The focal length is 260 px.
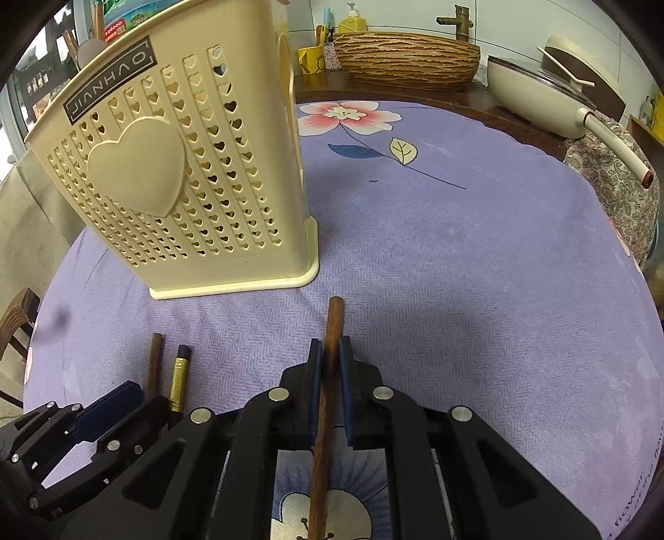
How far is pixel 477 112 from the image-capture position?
0.360 metres

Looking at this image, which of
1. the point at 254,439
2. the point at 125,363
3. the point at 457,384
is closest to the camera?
the point at 254,439

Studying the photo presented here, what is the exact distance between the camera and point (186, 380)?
0.406 feet

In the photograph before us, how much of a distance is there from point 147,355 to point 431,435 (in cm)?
17.1

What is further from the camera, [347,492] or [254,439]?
[347,492]

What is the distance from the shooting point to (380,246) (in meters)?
0.167

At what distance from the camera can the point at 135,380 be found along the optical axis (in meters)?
0.124

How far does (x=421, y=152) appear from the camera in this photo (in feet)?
0.778

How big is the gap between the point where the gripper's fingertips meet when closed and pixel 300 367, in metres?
0.034

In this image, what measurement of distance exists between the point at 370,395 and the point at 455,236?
13.4 centimetres

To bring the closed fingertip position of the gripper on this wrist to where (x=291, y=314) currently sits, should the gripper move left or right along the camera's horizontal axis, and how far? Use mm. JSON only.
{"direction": "left", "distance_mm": 24}

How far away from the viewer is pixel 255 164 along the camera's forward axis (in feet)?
0.288

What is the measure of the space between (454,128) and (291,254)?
303 mm

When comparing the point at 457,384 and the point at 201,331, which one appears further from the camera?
the point at 201,331

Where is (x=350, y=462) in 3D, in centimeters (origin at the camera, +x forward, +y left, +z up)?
(9.6, -0.8, -8.3)

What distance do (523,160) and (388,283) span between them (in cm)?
26.0

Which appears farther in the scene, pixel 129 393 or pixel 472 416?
pixel 129 393

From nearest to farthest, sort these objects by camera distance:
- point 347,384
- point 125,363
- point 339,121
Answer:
1. point 347,384
2. point 125,363
3. point 339,121

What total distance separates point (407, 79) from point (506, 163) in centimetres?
36.3

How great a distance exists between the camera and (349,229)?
179 mm

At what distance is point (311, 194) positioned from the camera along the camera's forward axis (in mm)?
207

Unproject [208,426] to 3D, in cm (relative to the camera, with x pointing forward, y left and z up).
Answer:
(6.1, 3.7, -4.4)

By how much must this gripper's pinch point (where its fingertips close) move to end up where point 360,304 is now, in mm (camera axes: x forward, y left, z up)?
(15, -15, 23)

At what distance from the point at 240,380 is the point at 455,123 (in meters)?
0.396

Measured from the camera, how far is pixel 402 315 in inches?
5.40

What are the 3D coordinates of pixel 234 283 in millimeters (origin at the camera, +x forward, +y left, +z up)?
(155, 62, -2)

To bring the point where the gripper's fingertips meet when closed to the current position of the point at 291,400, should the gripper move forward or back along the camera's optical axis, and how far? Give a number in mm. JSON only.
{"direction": "back", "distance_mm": 53}
